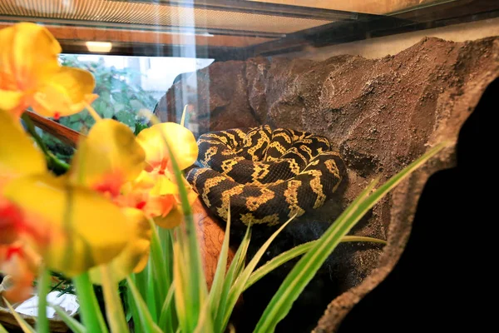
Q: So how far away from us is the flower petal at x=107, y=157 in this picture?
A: ~0.310 metres
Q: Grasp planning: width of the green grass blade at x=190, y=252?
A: ~0.014 metres
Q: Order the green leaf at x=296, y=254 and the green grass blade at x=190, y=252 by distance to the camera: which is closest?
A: the green grass blade
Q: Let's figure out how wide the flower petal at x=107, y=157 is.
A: ~0.050 metres
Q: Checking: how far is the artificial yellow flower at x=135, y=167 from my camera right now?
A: ~0.333 metres
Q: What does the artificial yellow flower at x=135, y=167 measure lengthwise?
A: ~0.091 metres
